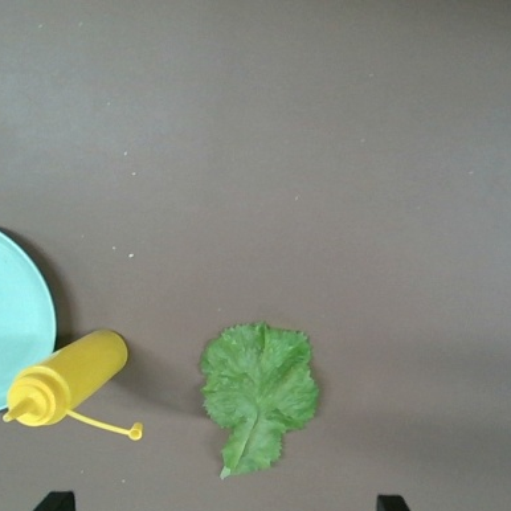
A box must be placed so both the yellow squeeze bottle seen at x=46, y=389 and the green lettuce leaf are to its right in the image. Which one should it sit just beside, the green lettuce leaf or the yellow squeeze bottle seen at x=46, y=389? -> the yellow squeeze bottle
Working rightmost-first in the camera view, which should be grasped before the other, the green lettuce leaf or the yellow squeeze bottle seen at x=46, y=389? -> the green lettuce leaf
